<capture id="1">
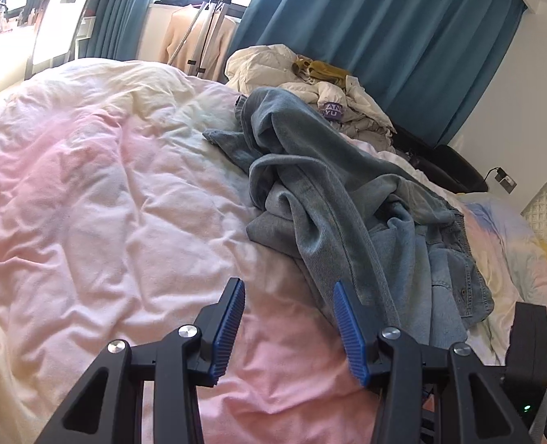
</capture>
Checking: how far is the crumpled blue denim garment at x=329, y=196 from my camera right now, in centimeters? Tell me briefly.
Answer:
Approximately 22.7cm.
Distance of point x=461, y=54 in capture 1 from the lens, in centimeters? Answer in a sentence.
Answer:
It's roughly 107.1cm from the lens.
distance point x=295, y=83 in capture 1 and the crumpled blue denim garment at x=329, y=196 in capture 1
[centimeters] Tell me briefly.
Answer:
roughly 100.1cm
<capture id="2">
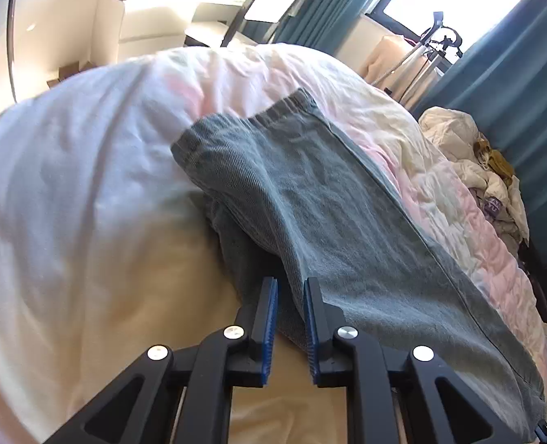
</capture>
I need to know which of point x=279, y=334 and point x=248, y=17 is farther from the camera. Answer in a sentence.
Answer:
I'd go with point x=248, y=17.
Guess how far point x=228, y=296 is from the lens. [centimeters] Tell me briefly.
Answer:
Approximately 16.2cm.
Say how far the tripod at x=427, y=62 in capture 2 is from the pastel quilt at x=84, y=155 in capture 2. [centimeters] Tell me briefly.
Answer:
~141.1cm
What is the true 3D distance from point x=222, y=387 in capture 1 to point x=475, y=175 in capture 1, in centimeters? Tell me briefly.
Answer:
Estimated: 177.4cm.
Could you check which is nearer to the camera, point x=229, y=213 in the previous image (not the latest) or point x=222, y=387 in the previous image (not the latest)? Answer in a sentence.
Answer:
Point x=222, y=387 in the previous image (not the latest) is nearer the lens.
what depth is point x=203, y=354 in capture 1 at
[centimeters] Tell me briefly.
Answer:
Looks like 7.3cm.
